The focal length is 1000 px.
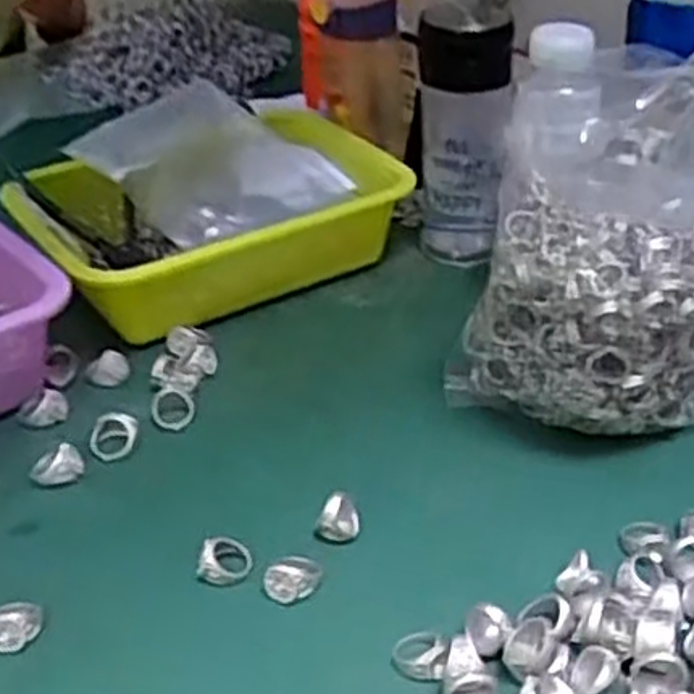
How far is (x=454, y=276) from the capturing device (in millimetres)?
795

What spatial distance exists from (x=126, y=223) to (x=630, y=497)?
43.7cm

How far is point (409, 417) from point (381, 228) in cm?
18.0

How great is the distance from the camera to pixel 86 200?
0.786 m

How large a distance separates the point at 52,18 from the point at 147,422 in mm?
776

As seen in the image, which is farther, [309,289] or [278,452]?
[309,289]

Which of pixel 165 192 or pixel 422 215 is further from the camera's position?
pixel 422 215

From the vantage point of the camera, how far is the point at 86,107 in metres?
1.113

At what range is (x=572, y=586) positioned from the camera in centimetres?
50.0

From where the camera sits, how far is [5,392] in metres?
0.656

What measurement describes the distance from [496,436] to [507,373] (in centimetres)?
4.5

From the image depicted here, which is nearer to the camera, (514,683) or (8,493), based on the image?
(514,683)

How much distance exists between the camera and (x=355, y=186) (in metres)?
0.821

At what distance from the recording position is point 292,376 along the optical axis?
0.698m

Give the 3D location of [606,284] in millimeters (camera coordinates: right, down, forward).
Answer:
(138, -33, 528)

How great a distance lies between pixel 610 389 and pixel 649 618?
0.142 metres

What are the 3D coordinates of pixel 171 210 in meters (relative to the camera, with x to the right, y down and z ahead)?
(-0.129, -0.101, 0.778)

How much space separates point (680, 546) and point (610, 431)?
4.35 inches

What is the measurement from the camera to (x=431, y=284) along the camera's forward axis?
0.787m

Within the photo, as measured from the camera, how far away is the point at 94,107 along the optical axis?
110.8cm

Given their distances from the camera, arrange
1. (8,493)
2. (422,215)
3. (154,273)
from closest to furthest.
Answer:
1. (8,493)
2. (154,273)
3. (422,215)

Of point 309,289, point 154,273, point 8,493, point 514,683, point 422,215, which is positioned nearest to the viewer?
point 514,683

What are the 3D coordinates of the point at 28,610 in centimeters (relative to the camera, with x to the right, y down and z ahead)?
(-15.7, 13.1, 50.0)
